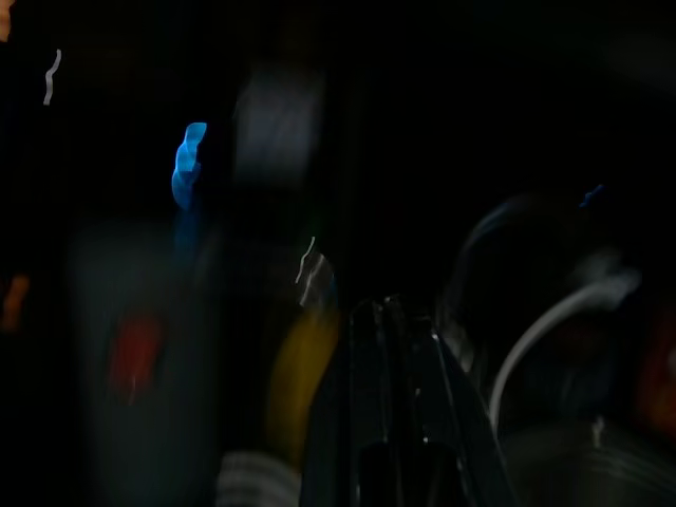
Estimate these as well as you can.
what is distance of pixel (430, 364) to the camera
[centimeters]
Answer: 7.8 cm
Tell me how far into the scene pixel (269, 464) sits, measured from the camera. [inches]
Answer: 16.7 in
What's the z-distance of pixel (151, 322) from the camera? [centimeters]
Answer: 32.4 cm
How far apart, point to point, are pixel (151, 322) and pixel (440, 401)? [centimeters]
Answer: 30.1 cm
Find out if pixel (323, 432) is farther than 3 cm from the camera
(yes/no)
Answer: Yes
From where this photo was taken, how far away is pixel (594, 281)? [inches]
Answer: 19.1 in
